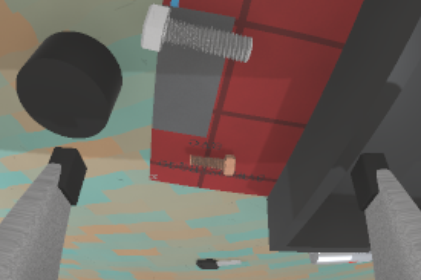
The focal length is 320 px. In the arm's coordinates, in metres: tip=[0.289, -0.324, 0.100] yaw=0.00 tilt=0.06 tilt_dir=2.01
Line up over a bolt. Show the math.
Bolt: at (216, 162)
Where the gripper would land: (222, 102)
Offset right in the picture ≈ -0.002 m
Offset up in the picture ≈ -0.036 m
Picture right, in the arm's axes = (cos(yaw), sin(yaw)) = (cos(0.00), sin(0.00)) = (1.000, 0.000)
Picture up, in the arm's axes = (-sin(yaw), cos(yaw)) = (0.000, 1.000)
Move = offset right × picture right + offset up × picture up = -0.002 × (1.000, 0.000) + (-0.036) × (0.000, 1.000) = (-0.002, -0.036) m
Goal = tip + move = (0.289, -0.324) + (-0.002, -0.036) = (0.287, -0.360) m
Length of the move = √((-0.002)² + (-0.036)²) = 0.036 m
Lined up before moving (within 0.02 m)? 0.036 ≥ 0.02, so no
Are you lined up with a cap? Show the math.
Cap: at (71, 85)
Where the gripper would land: (222, 102)
Offset right in the picture ≈ -0.057 m
Offset up in the picture ≈ 0.024 m
Picture right, in the arm's axes = (cos(yaw), sin(yaw)) = (cos(0.00), sin(0.00)) = (1.000, 0.000)
Picture up, in the arm's axes = (-sin(yaw), cos(yaw)) = (0.000, 1.000)
Move = offset right × picture right + offset up × picture up = -0.057 × (1.000, 0.000) + 0.024 × (0.000, 1.000) = (-0.057, 0.024) m
Goal = tip + move = (0.289, -0.324) + (-0.057, 0.024) = (0.232, -0.300) m
Length of the move = √((-0.057)² + 0.024²) = 0.062 m
Lined up (within 0.02 m)? 0.062 ≥ 0.02, so no
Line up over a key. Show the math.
Key: at (215, 264)
Where the gripper would land: (222, 102)
Offset right in the picture ≈ -0.002 m
Offset up in the picture ≈ -0.191 m
Picture right, in the arm's axes = (cos(yaw), sin(yaw)) = (cos(0.00), sin(0.00)) = (1.000, 0.000)
Picture up, in the arm's axes = (-sin(yaw), cos(yaw)) = (0.000, 1.000)
Move = offset right × picture right + offset up × picture up = -0.002 × (1.000, 0.000) + (-0.191) × (0.000, 1.000) = (-0.002, -0.191) m
Goal = tip + move = (0.289, -0.324) + (-0.002, -0.191) = (0.287, -0.515) m
Length of the move = √((-0.002)² + (-0.191)²) = 0.191 m
Lined up before moving (within 0.02 m)? 0.191 ≥ 0.02, so no
